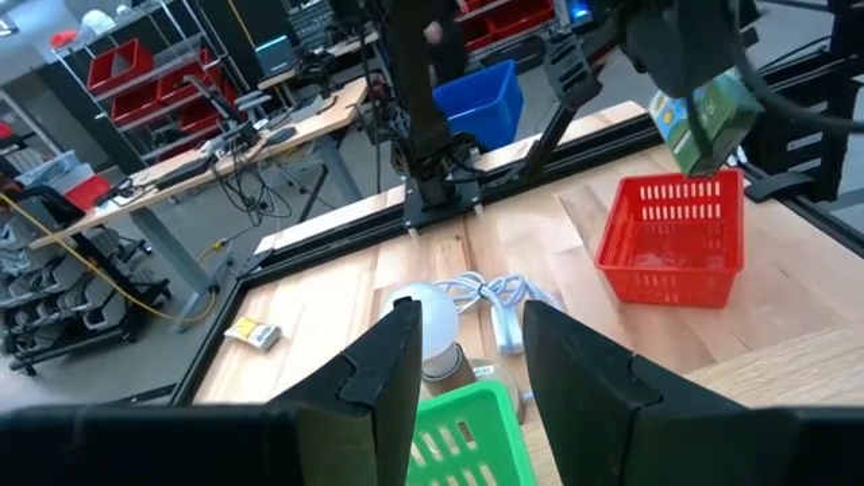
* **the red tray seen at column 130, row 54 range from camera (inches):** 162
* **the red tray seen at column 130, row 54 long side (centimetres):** 65
